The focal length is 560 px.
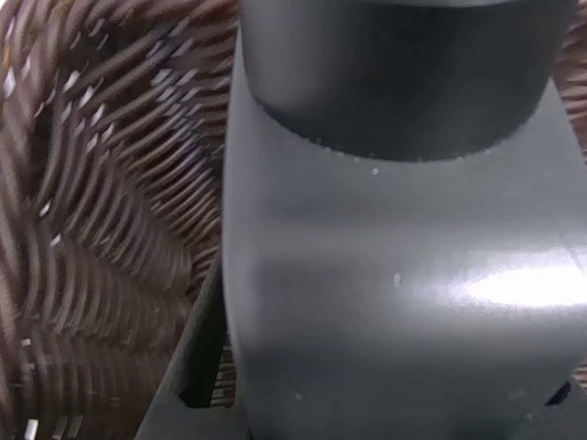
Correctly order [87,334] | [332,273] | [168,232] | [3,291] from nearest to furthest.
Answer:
[332,273] → [3,291] → [87,334] → [168,232]

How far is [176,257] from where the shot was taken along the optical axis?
7.31 inches

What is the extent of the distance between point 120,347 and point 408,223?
0.369ft

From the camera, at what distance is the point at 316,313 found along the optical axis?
2.12 inches

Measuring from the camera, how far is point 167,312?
0.579ft

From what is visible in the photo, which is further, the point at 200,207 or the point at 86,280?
the point at 200,207

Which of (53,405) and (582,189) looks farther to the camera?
(53,405)

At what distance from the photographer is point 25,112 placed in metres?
0.114

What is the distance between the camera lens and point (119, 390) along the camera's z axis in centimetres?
14.1

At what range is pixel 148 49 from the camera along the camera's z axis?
0.132 m

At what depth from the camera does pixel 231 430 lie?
0.081 metres

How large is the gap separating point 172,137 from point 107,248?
0.117 ft

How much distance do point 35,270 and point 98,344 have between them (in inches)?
1.20

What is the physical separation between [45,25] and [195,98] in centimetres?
4.1

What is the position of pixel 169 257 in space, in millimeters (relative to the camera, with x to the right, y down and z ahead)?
(-40, 12, 182)

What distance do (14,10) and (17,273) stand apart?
0.055 meters

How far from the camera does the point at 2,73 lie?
0.115 metres

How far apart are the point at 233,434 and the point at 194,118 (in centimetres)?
9.7

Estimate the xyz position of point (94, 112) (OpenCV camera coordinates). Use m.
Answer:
(-0.047, -0.025, 0.135)

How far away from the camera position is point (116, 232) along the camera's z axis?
15.0cm

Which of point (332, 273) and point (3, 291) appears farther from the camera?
point (3, 291)

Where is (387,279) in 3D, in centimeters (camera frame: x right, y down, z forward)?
(0.9, 0.6, 5.4)

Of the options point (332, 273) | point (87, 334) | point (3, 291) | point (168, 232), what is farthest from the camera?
point (168, 232)
